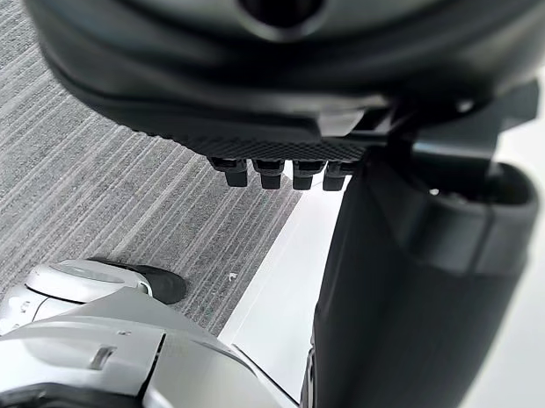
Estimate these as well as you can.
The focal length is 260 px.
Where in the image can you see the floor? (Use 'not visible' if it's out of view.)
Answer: 98,168
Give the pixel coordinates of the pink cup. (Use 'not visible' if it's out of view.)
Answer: not visible
